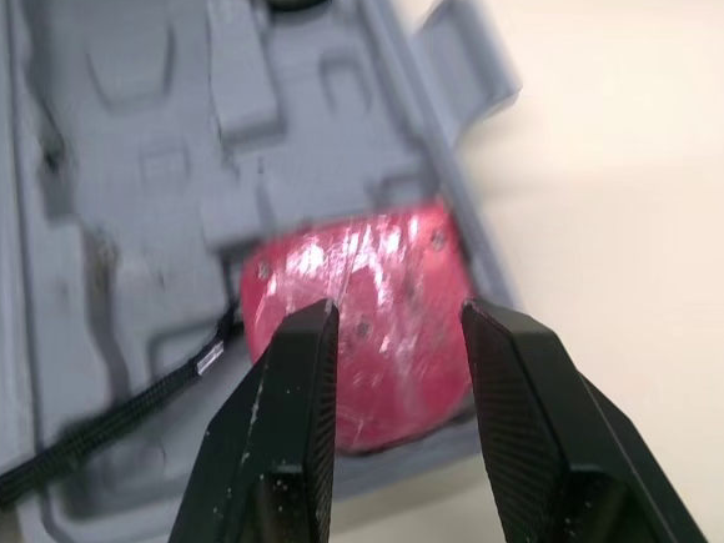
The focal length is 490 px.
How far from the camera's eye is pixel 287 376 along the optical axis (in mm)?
69

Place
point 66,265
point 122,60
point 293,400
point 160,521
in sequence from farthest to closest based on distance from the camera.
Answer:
point 122,60 → point 66,265 → point 160,521 → point 293,400

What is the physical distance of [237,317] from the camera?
127mm

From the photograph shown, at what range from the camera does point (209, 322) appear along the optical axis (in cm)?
12.8

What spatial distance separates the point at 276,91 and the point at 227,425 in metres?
0.113

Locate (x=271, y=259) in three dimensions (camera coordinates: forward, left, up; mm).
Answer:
(122, 23, 3)

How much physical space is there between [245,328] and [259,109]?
0.216 feet

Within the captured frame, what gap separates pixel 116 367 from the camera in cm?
12.1

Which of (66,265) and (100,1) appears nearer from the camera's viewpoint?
(66,265)

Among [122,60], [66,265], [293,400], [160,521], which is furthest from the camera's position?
[122,60]

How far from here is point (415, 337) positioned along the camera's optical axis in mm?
115

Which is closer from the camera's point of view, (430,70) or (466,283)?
(466,283)

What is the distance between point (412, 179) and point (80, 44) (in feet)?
0.385

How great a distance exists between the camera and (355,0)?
15.9cm

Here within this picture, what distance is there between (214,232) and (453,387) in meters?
0.074

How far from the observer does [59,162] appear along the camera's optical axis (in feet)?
0.459

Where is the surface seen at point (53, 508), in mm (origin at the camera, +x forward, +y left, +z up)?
(104, 67, -51)

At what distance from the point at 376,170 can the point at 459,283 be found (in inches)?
1.66

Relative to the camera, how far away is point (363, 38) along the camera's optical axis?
0.155 meters

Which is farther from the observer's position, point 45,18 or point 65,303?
point 45,18

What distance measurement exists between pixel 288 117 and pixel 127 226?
0.182 feet

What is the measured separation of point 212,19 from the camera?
0.504 feet

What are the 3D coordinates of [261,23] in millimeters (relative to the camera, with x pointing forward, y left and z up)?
(157, 32, 80)
